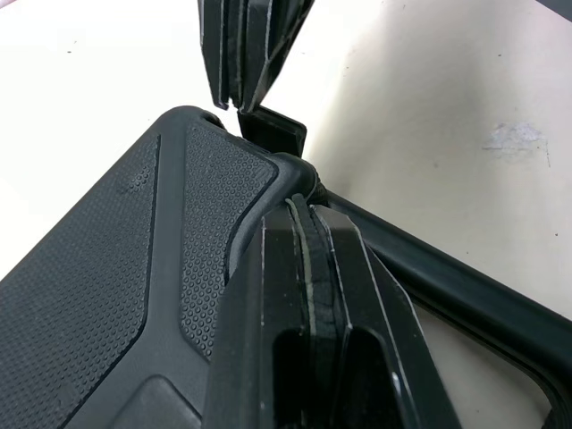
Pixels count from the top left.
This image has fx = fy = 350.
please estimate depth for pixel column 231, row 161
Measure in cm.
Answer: That's 10.5cm.
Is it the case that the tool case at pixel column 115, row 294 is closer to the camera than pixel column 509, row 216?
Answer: Yes.
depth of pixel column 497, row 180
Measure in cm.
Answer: It's roughly 15.2cm from the lens.
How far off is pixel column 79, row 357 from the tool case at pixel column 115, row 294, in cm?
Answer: Best guess: 1.7cm.
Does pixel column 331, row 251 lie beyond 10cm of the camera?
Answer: No.
